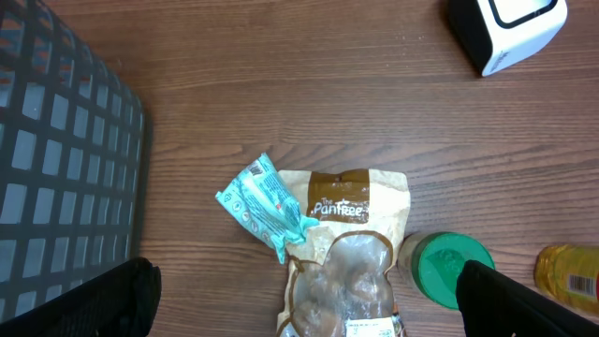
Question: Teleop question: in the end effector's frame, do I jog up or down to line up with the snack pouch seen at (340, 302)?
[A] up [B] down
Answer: [B] down

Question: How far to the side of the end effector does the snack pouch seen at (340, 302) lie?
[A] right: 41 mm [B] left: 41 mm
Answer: [A] right: 41 mm

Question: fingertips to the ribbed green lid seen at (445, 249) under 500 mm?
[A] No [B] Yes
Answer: [B] Yes

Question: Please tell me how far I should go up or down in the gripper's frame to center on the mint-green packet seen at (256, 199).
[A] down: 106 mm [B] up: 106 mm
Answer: [A] down: 106 mm

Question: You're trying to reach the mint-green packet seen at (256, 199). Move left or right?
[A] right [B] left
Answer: [B] left

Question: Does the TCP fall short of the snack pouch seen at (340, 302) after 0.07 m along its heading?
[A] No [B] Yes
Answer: [B] Yes

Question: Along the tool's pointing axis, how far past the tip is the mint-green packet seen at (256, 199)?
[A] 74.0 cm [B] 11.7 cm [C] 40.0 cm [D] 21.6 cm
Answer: [D] 21.6 cm

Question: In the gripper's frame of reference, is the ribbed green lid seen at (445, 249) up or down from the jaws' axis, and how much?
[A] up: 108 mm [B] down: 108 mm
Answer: [B] down: 108 mm

